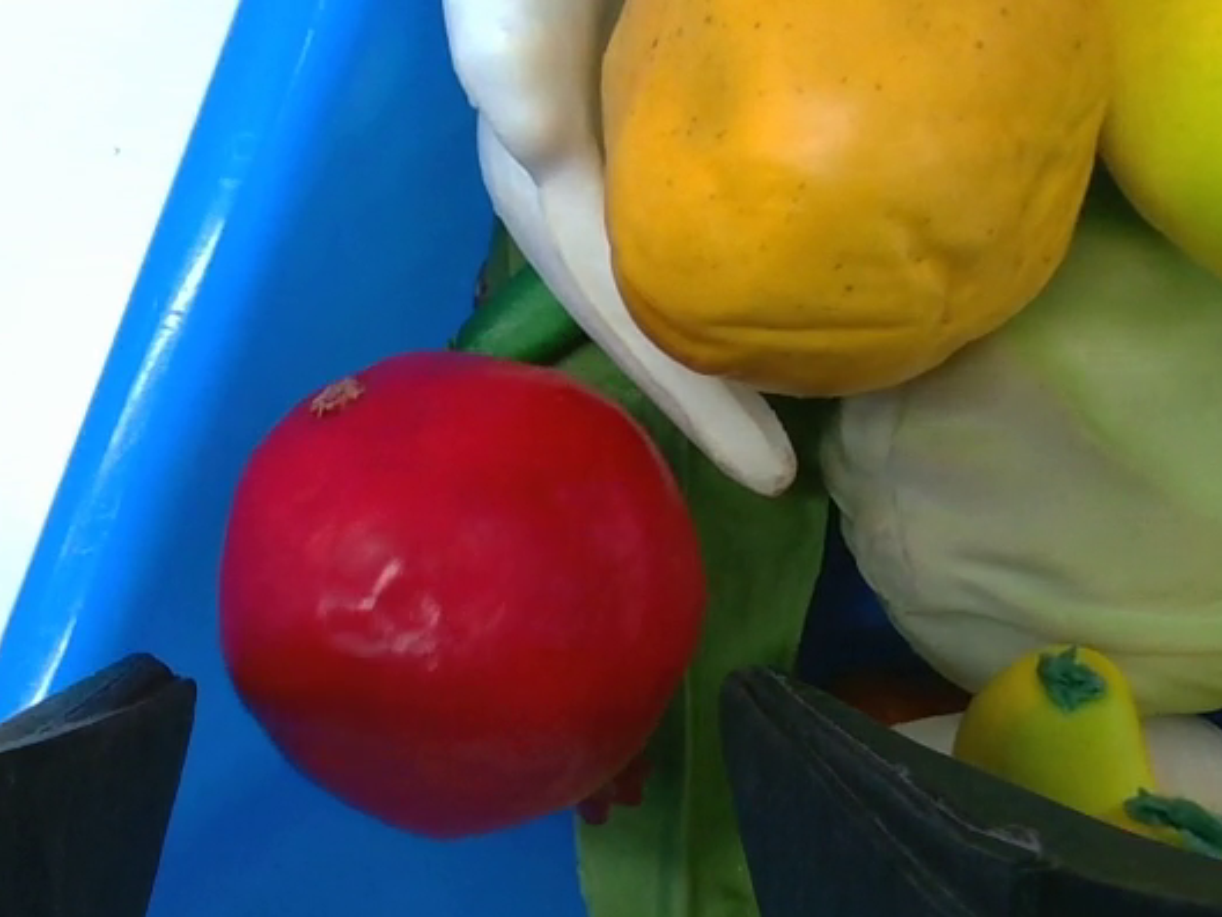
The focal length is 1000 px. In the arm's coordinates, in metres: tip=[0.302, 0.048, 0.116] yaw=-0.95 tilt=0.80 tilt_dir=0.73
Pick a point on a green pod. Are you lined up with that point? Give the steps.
Green pod: pixel (697, 883)
Going straight down, the gripper lands at: (450, 674)
Gap right in the picture ≈ 0.041 m
Gap up in the picture ≈ -0.043 m
Picture right, in the arm's axes = (cos(yaw), sin(yaw)) = (cos(-0.95), sin(-0.95)) = (0.582, -0.813)
Picture up, in the arm's axes = (-sin(yaw), cos(yaw)) = (0.813, 0.582)
Move = gap right · picture right + gap up · picture up = 0.041 · (0.582, -0.813) + (-0.043) · (0.813, 0.582) = (-0.011, -0.058) m
New position = tip + move = (0.302, 0.048) + (-0.011, -0.058) = (0.291, -0.010) m
Distance to move = √((-0.011)² + (-0.058)²) = 0.059 m
Lined up (within 0.02 m)? 0.059 ≥ 0.02, so no
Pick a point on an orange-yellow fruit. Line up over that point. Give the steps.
Orange-yellow fruit: pixel (845, 174)
Going straight down, the gripper lands at: (450, 674)
Gap right in the picture ≈ 0.042 m
Gap up in the picture ≈ 0.056 m
Picture right, in the arm's axes = (cos(yaw), sin(yaw)) = (cos(-0.95), sin(-0.95)) = (0.582, -0.813)
Picture up, in the arm's axes = (-sin(yaw), cos(yaw)) = (0.813, 0.582)
Move = gap right · picture right + gap up · picture up = 0.042 · (0.582, -0.813) + 0.056 · (0.813, 0.582) = (0.070, -0.002) m
New position = tip + move = (0.302, 0.048) + (0.070, -0.002) = (0.372, 0.046) m
Distance to move = √(0.070² + (-0.002)²) = 0.070 m
Lined up before the move (within 0.02 m)? 0.070 ≥ 0.02, so no
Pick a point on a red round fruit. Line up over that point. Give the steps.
Red round fruit: pixel (461, 589)
Going straight down, the gripper lands at: (450, 674)
Gap right in the picture ≈ 0.004 m
Gap up in the picture ≈ 0.017 m
Picture right, in the arm's axes = (cos(yaw), sin(yaw)) = (cos(-0.95), sin(-0.95)) = (0.582, -0.813)
Picture up, in the arm's axes = (-sin(yaw), cos(yaw)) = (0.813, 0.582)
Move = gap right · picture right + gap up · picture up = 0.004 · (0.582, -0.813) + 0.017 · (0.813, 0.582) = (0.016, 0.007) m
New position = tip + move = (0.302, 0.048) + (0.016, 0.007) = (0.318, 0.055) m
Distance to move = √(0.016² + 0.007²) = 0.017 m
Lined up before the move (within 0.02 m)? 0.017 < 0.02, so yes
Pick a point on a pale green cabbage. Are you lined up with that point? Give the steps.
Pale green cabbage: pixel (1116, 512)
Going straight down, the gripper lands at: (450, 674)
Gap right in the picture ≈ 0.090 m
Gap up in the picture ≈ 0.026 m
Picture right, in the arm's axes = (cos(yaw), sin(yaw)) = (cos(-0.95), sin(-0.95)) = (0.582, -0.813)
Picture up, in the arm's axes = (-sin(yaw), cos(yaw)) = (0.813, 0.582)
Move = gap right · picture right + gap up · picture up = 0.090 · (0.582, -0.813) + 0.026 · (0.813, 0.582) = (0.074, -0.058) m
New position = tip + move = (0.302, 0.048) + (0.074, -0.058) = (0.376, -0.010) m
Distance to move = √(0.074² + (-0.058)²) = 0.094 m
Lined up (within 0.02 m)? 0.094 ≥ 0.02, so no
